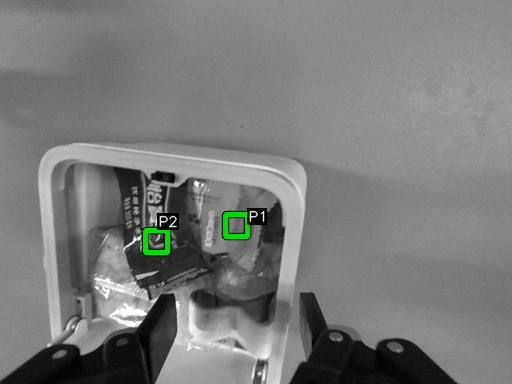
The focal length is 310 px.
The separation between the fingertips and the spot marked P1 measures 4 cm.
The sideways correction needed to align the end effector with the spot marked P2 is 5 cm to the left.
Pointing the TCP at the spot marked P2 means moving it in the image up.
